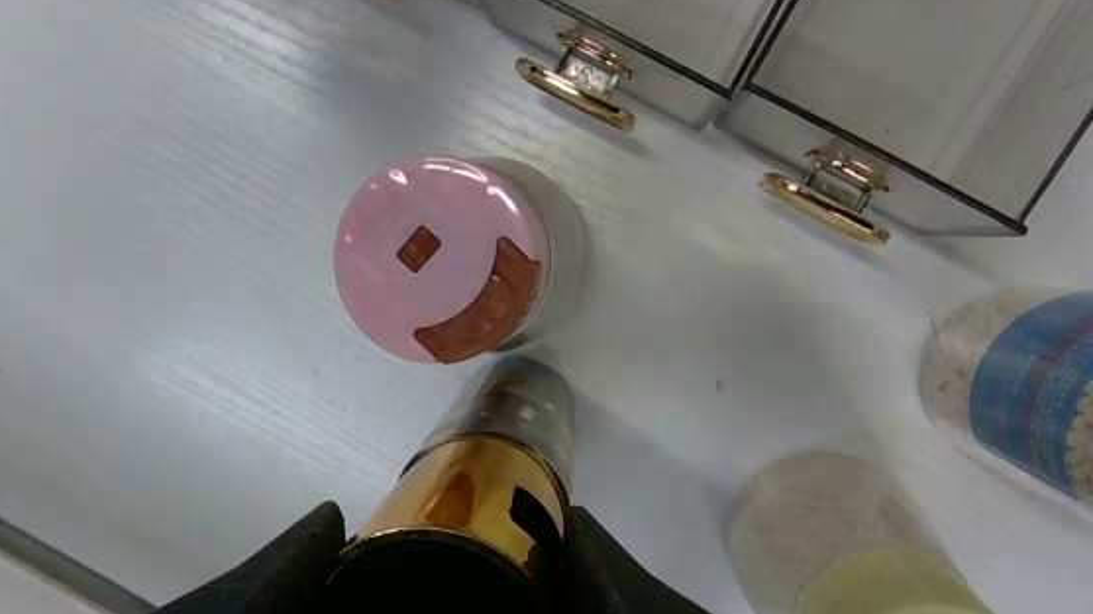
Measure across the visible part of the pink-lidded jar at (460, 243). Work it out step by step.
Real span ≈ 4.3 cm
Opposite edges: (460, 159), (460, 359)
Apparent span = 359 - 159 = 200 px
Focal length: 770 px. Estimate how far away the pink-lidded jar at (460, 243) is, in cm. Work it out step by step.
Depth = focal length × real span / apparent span = 770 × 4.3 / 200 = 16.6 cm
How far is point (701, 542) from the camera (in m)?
0.284
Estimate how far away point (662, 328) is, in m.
0.269
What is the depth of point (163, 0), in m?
0.270
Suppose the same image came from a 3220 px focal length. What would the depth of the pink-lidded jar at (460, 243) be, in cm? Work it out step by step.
Depth = focal length × real span / apparent span = 3220 × 4.3 / 200 = 69.2 cm
